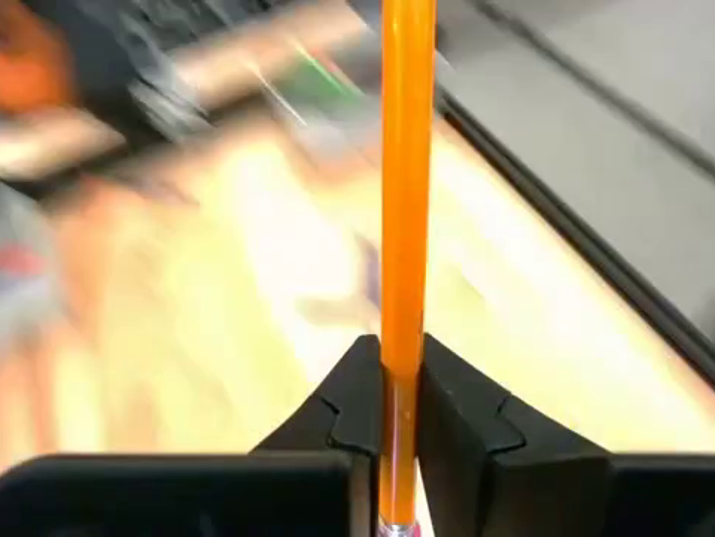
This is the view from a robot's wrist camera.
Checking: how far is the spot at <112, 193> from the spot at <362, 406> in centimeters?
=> 64.7 centimeters.
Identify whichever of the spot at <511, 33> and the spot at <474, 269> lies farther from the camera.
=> The spot at <511, 33>.
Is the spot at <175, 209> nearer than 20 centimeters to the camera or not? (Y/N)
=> N.
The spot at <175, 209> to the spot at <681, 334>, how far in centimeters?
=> 55.4 centimeters.
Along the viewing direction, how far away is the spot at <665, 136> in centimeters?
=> 186.7 centimeters.
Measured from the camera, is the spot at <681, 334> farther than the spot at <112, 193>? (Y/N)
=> N.
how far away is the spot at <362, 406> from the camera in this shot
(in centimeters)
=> 7.1 centimeters.
